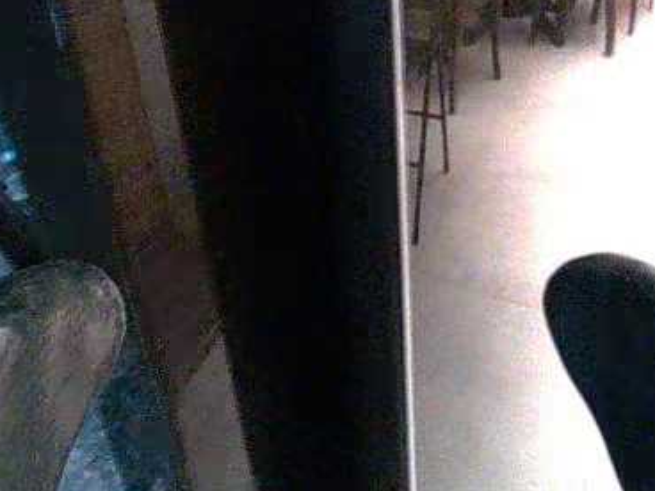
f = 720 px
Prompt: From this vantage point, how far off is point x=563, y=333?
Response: roughly 104 millimeters

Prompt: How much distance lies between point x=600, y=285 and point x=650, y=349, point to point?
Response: roughly 16 millimeters

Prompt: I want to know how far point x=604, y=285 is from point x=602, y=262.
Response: roughly 8 millimeters

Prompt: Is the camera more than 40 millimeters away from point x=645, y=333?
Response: yes

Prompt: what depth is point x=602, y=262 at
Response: roughly 103 millimeters

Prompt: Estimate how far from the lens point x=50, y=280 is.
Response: roughly 88 millimeters

